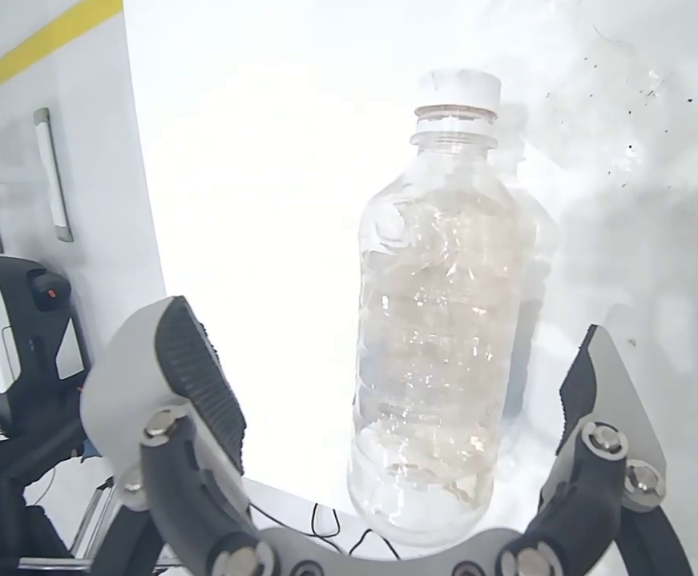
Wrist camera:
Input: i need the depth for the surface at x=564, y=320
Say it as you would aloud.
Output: sixteen centimetres
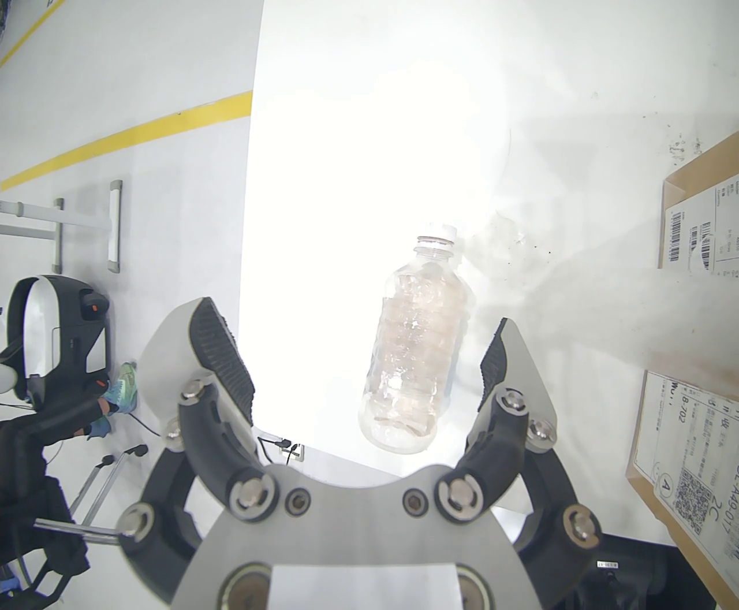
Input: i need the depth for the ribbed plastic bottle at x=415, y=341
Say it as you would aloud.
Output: twenty-one centimetres
